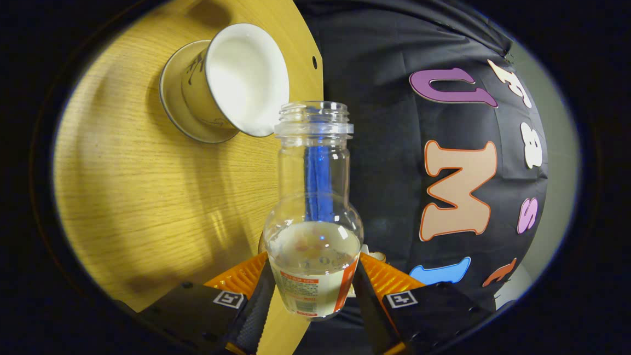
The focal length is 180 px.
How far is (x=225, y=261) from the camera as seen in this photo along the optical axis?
14.7 cm

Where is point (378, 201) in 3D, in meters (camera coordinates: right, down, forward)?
(0.201, 0.085, 0.528)

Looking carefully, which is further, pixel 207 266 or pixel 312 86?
pixel 312 86

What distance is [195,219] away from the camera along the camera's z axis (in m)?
0.122

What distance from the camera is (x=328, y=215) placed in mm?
83

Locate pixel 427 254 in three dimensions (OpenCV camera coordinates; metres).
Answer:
(0.398, 0.312, 0.468)

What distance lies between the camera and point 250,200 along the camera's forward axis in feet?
0.668

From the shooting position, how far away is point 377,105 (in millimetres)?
527

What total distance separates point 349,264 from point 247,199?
15.5cm

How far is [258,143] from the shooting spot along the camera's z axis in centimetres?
22.1

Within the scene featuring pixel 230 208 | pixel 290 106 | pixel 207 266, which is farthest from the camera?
pixel 230 208

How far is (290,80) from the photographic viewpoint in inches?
12.60

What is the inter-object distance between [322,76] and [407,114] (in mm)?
360

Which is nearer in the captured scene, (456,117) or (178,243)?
(178,243)

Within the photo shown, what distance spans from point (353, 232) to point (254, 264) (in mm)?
77

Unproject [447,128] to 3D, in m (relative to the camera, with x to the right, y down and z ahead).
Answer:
(0.450, -0.190, 0.447)

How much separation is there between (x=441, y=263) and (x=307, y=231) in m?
0.691

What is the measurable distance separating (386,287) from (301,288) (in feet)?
0.159

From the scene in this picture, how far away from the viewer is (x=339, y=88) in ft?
1.862

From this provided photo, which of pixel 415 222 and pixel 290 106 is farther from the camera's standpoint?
pixel 415 222

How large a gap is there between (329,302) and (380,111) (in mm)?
598

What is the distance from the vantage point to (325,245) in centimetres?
7.9

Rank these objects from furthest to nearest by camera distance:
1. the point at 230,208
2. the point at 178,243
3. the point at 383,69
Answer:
the point at 383,69, the point at 230,208, the point at 178,243
